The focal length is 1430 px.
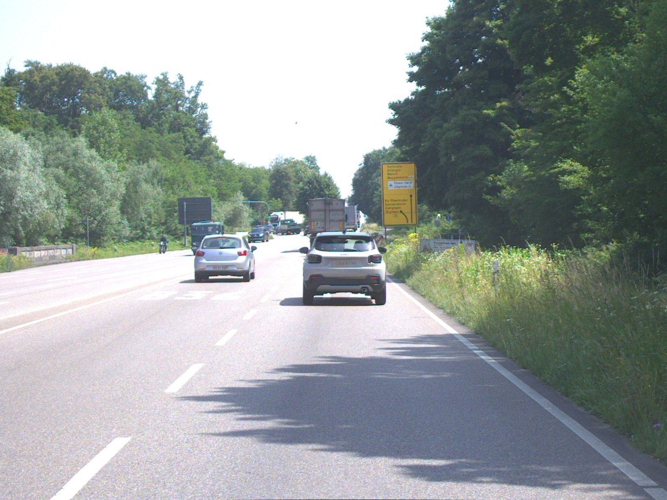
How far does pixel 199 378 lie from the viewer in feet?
50.7

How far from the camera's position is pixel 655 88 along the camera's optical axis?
129ft

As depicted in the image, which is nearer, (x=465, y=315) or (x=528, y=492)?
(x=528, y=492)

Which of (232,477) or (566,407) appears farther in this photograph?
(566,407)

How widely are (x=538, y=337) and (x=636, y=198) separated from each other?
32.0 m

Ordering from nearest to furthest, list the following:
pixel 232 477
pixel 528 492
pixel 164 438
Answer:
pixel 528 492
pixel 232 477
pixel 164 438

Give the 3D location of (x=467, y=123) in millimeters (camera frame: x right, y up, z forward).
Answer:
(7290, 6861, 77671)

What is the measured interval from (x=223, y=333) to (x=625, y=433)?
12234 millimetres

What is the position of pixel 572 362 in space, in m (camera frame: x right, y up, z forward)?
(2.33, -1.09, 13.90)

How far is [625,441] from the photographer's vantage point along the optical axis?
418 inches

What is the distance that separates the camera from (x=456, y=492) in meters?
8.58

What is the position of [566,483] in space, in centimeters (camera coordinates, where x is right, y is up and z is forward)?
(145, -145, 888)

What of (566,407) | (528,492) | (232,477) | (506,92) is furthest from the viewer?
(506,92)

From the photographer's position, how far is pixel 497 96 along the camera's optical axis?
78.3 metres

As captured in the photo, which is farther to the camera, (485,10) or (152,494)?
(485,10)

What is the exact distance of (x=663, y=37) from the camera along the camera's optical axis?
39.9m

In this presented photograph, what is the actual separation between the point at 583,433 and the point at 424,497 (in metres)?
3.05

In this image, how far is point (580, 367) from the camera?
1388 cm

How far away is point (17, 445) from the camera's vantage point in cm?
1056

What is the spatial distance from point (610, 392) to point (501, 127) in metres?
66.3

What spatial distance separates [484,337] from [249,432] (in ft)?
35.2

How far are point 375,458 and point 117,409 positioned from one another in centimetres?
350

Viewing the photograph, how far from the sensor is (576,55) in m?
48.0
